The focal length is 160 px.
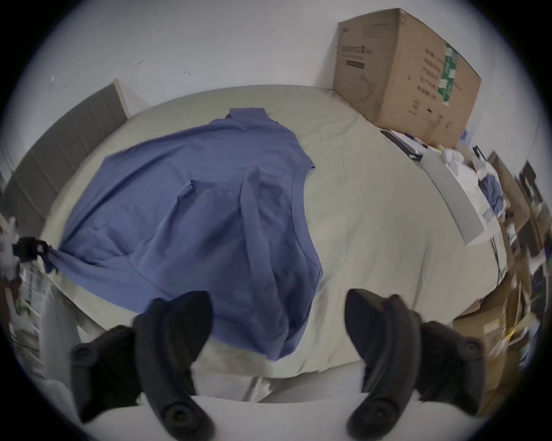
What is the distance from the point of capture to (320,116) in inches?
17.22

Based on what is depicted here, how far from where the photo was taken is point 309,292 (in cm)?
15.8

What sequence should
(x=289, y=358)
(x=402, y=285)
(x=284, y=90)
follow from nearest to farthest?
(x=289, y=358) < (x=402, y=285) < (x=284, y=90)

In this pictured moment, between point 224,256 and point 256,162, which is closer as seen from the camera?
point 224,256

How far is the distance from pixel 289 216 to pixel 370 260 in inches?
4.79

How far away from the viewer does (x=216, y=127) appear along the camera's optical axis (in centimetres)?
33.7

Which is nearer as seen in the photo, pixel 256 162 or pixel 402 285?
pixel 402 285

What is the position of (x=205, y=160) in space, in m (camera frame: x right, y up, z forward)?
(-0.136, 0.116, 0.284)

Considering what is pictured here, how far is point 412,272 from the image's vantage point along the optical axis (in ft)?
0.562

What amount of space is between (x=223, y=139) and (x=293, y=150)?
0.160 metres

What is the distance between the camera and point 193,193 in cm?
23.2

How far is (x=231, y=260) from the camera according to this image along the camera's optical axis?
0.198 m

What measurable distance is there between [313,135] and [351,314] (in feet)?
1.224

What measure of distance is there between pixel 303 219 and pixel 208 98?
2.634 ft

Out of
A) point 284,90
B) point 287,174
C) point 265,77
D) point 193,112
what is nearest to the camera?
point 287,174

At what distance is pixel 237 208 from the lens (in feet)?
0.718

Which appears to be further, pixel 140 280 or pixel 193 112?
pixel 193 112

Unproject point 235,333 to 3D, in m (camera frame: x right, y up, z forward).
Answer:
(-0.044, -0.124, 0.150)

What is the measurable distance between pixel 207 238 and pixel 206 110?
53.8cm

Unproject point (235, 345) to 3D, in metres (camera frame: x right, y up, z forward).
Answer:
(-0.043, -0.132, 0.137)

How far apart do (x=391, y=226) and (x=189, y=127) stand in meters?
0.558

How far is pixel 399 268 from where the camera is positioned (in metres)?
0.176

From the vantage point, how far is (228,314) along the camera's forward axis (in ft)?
0.525
